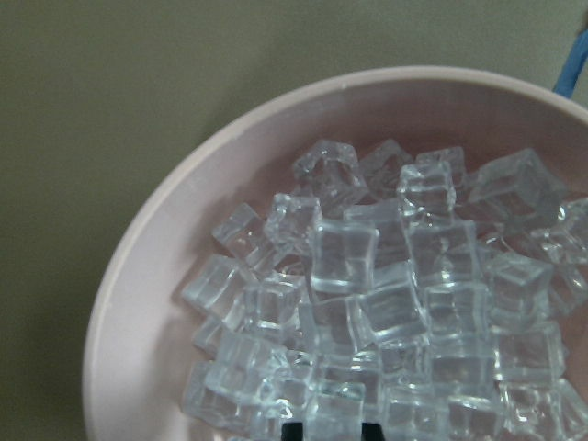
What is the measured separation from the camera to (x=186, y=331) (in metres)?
0.186

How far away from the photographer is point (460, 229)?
159 millimetres

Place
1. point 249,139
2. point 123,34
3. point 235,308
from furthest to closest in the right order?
point 123,34 > point 235,308 > point 249,139

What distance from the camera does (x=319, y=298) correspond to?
0.164 metres

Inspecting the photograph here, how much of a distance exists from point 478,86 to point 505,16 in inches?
4.84

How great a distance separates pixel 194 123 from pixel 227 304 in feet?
0.307

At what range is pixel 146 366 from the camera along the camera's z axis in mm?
162

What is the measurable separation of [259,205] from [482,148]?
92 millimetres

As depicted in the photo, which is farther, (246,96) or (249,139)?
(246,96)

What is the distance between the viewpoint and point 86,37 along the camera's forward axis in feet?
0.678

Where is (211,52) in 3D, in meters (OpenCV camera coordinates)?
(-0.041, -0.082, 0.210)

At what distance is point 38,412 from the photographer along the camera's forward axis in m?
0.232

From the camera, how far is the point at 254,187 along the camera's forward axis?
0.580ft

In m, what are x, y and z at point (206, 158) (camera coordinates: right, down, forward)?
(-0.025, -0.017, 0.118)

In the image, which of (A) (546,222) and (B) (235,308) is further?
(B) (235,308)

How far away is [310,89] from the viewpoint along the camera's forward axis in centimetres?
11.7

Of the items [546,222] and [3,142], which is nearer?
[546,222]

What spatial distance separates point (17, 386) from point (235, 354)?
0.144 meters

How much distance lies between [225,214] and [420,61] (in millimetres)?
125

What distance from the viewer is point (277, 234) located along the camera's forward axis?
6.30 inches

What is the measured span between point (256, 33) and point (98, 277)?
0.489 ft

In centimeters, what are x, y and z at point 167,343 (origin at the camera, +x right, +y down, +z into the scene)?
(-5.3, 5.2, 17.6)

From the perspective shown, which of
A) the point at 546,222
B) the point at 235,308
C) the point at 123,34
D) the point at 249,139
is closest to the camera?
the point at 249,139
